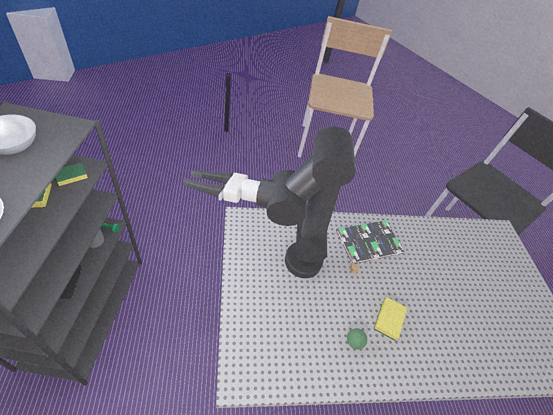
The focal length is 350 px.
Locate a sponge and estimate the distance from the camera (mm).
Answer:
(390, 319), 1043 mm

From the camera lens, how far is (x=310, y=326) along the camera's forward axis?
1.024 m

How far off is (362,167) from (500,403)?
1641 millimetres

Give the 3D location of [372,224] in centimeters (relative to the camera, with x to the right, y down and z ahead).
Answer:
(35.1, 6.2, 128.7)

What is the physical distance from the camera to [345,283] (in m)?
1.129

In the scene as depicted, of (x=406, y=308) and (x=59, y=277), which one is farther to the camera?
(x=59, y=277)

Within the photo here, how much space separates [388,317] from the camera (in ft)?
3.429

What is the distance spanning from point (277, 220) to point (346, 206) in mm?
1602

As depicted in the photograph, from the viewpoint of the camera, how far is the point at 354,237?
4.057 feet

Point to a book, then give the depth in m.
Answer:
(369, 241), 1.235 m

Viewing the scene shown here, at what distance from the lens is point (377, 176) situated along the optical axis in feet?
8.582

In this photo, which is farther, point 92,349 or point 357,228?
point 92,349

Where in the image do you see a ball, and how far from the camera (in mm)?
[357, 338], 965 mm

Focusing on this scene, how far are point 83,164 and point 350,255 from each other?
1025mm

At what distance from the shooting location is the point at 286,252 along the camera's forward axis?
1133 mm

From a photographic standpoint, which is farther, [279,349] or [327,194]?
[279,349]

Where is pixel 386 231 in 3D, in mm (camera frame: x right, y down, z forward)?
(401, 87, 1276)

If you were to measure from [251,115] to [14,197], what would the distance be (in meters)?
2.105

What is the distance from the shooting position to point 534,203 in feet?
6.486

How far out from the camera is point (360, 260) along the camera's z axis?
1.179 metres
